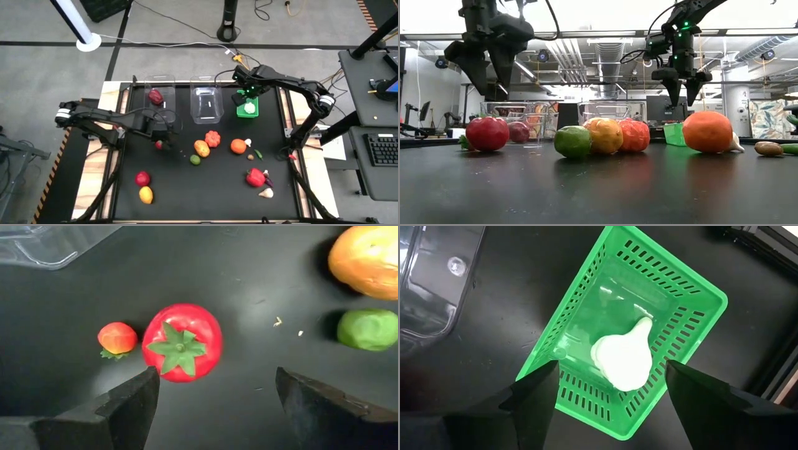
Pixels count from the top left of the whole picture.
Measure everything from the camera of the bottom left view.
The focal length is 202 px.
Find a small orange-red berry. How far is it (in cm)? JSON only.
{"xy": [117, 338], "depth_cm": 17.8}
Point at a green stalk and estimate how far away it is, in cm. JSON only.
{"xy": [181, 342], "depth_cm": 15.3}
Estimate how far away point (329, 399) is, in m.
0.069
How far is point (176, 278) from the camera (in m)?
0.203
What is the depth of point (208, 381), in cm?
22.6
